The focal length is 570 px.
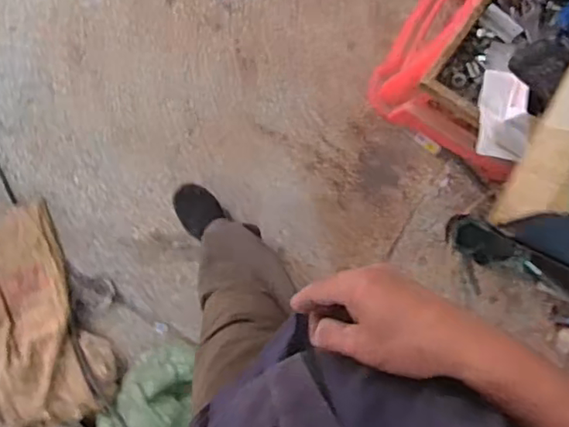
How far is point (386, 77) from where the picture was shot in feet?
4.555

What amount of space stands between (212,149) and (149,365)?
0.580 meters

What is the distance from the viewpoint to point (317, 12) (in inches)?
55.62

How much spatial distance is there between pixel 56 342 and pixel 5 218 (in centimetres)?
35.8

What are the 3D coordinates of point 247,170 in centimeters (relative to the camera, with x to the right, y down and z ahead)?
(-9.8, -11.2, 145.2)

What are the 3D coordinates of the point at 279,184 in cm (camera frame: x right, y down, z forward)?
(-1.6, -7.6, 145.1)

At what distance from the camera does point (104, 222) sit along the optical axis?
1.462 metres

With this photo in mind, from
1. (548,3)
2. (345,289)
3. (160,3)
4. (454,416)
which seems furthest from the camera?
(160,3)

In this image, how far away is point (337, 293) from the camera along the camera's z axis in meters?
0.444

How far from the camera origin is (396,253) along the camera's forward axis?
1456 millimetres

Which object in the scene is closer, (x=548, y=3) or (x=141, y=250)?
(x=548, y=3)

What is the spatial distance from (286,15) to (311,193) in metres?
0.449

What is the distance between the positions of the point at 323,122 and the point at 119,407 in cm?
88.8

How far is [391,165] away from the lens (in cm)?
144.0

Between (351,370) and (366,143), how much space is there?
1.036 m

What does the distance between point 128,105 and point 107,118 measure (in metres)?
0.065

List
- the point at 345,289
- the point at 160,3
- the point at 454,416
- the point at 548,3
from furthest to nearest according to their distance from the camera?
the point at 160,3 → the point at 548,3 → the point at 345,289 → the point at 454,416

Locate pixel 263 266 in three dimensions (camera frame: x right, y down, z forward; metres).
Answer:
(-0.043, 0.103, 1.128)

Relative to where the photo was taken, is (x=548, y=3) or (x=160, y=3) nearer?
(x=548, y=3)

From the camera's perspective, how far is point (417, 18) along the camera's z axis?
4.141 feet

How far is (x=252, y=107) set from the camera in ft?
4.747

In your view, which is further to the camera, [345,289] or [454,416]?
[345,289]

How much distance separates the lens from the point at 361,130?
1435mm
